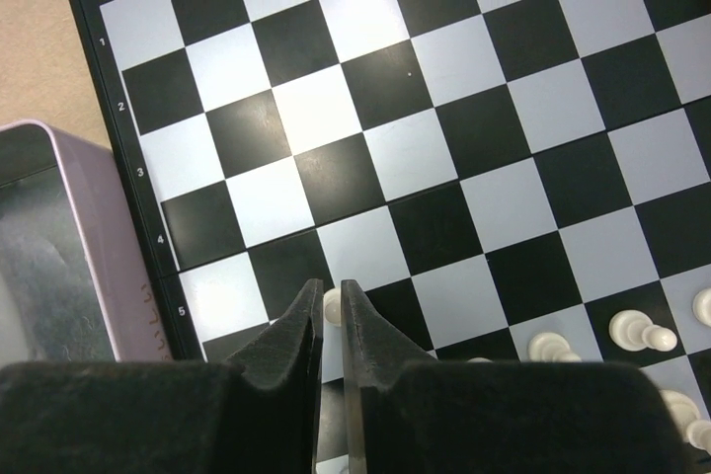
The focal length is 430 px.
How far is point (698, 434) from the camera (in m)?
0.15
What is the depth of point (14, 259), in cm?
20.8
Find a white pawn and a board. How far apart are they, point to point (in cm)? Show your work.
White pawn: at (637, 335), depth ≈ 16.4 cm
Board: at (471, 153), depth ≈ 17.8 cm
Difference across the image ≈ 9.4 cm
Depth difference = 17.8 - 16.4 = 1.4 cm
Total distance = sqrt(difference across the image^2 + depth difference^2) = sqrt(9.4^2 + 1.4^2) = 9.5 cm
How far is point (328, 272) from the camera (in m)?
0.18
